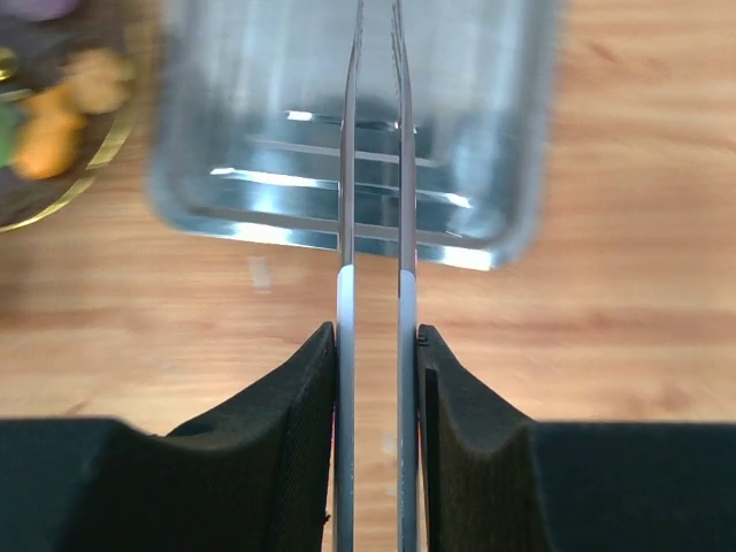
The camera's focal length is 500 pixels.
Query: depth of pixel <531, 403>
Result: 32.5 cm
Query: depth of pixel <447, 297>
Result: 33.0 cm
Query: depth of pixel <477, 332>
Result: 32.8 cm
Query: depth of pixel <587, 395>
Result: 32.2 cm
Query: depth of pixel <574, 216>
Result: 32.3 cm
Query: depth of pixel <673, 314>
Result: 31.8 cm
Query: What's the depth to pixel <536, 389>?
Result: 32.5 cm
